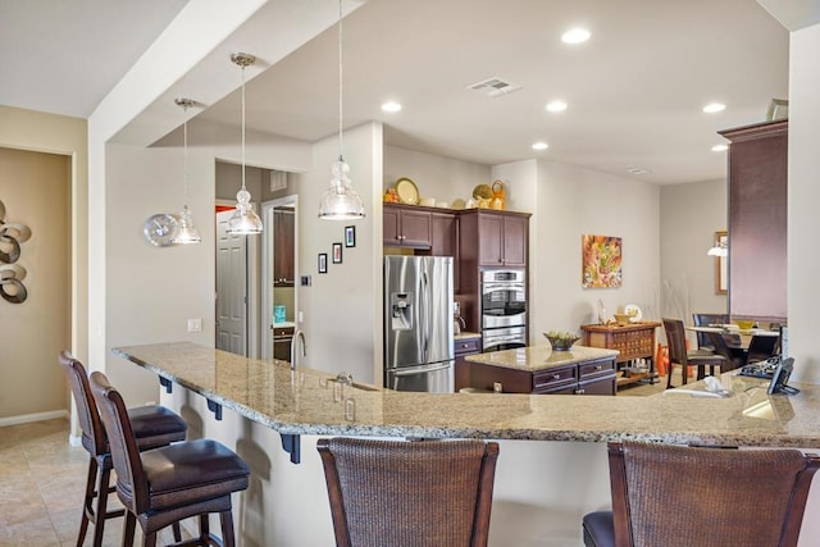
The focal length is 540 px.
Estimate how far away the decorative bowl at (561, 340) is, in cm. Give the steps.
Endpoints: (543, 335), (579, 338)
Physical span ≈ 29.5 cm
Apparent span = √((579 - 543)² + (338 - 335)²) = 36 px
Depth = focal length × physical span / apparent span = 540 × 29.5 / 36 = 442.5 cm
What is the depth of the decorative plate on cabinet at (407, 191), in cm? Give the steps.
Endpoints: (407, 178), (407, 204)
Physical span ≈ 28.1 cm
Apparent span = 204 - 178 = 26 px
Depth = focal length × physical span / apparent span = 540 × 28.1 / 26 = 583.6 cm
